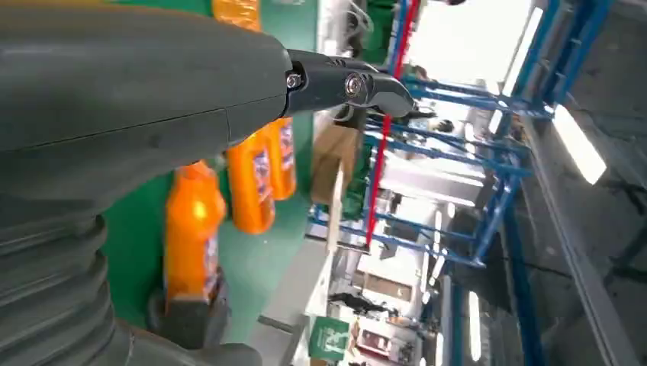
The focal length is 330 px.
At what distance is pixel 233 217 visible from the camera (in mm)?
623

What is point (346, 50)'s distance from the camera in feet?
3.766

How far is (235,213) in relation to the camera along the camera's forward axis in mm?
607

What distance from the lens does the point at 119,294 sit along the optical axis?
409mm
